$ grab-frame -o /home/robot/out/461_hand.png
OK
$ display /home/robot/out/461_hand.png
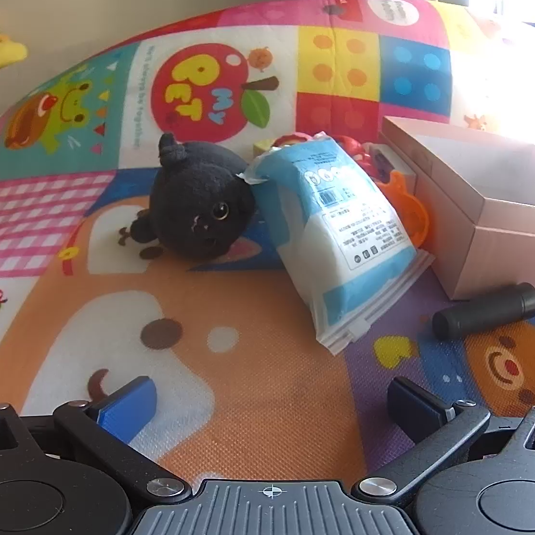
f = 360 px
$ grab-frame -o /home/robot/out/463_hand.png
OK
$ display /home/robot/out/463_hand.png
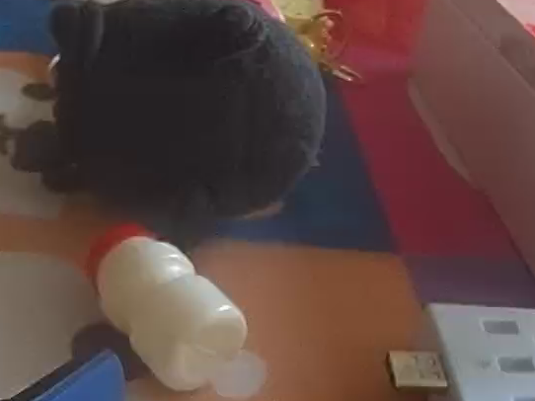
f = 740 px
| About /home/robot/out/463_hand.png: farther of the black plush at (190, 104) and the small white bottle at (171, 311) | black plush |
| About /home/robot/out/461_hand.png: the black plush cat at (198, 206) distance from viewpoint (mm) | 192 |
